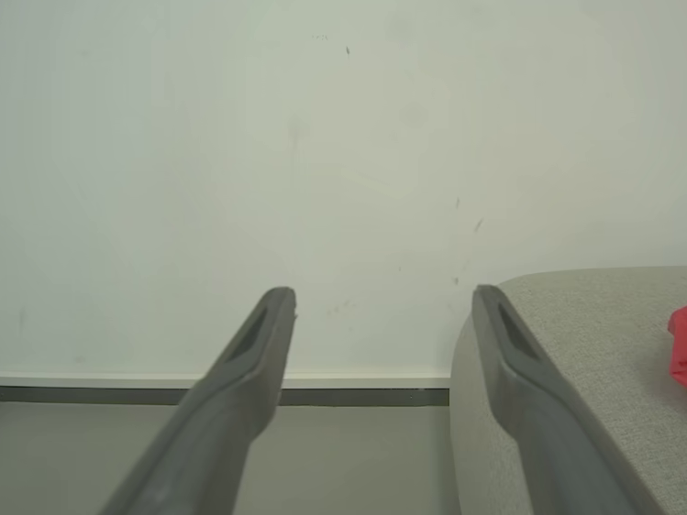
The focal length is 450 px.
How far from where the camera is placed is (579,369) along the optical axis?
34.3 cm

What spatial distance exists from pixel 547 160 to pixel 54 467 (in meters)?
0.933

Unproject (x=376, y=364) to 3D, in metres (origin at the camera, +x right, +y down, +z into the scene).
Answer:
(0.057, 0.189, 0.777)

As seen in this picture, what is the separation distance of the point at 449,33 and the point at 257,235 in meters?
0.397

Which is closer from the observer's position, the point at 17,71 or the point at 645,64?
the point at 645,64

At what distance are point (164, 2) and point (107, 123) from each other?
18.8 centimetres

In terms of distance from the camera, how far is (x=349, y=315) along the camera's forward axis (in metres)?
0.747

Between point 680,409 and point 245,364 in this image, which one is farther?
point 680,409

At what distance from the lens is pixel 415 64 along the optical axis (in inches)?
23.19

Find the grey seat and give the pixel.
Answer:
(619,436)

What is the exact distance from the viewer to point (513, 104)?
0.585 metres

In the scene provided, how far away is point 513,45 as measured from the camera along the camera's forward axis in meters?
0.560

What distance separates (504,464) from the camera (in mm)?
334

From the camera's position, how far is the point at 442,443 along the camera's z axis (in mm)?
712

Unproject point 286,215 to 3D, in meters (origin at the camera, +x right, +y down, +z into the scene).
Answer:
(-0.086, -0.063, 0.697)

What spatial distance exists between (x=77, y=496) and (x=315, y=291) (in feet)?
1.608

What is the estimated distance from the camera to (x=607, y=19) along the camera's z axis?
0.529 meters

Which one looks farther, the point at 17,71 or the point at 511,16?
the point at 17,71
